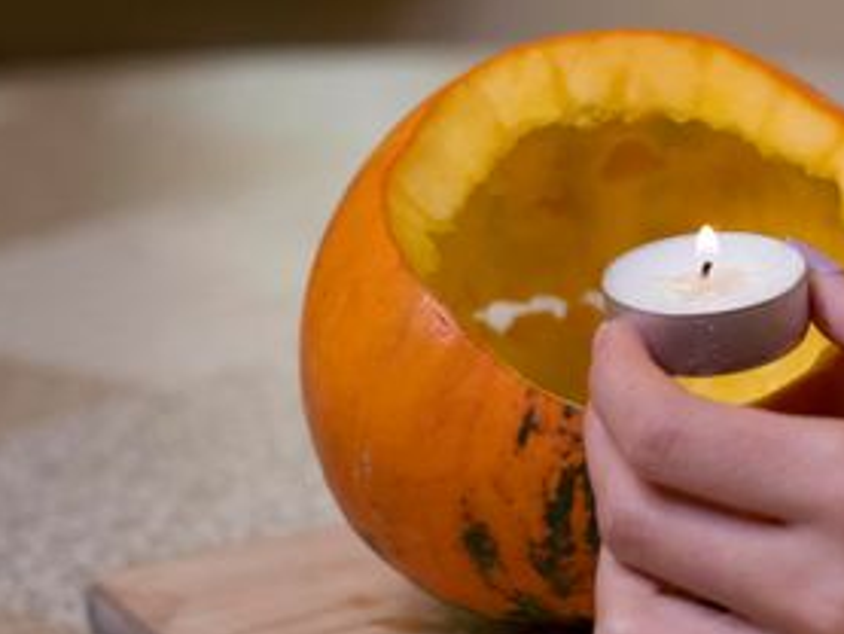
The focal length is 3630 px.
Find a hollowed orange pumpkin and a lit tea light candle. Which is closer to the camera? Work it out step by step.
Hollowed orange pumpkin: pixel (534, 263), depth: about 80.6 cm
Lit tea light candle: pixel (711, 300), depth: about 66.6 cm
Depths: 66.6 < 80.6
Closer: lit tea light candle
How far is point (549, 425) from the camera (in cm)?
71.5
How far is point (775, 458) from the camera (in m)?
0.622
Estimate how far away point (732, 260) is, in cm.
68.5
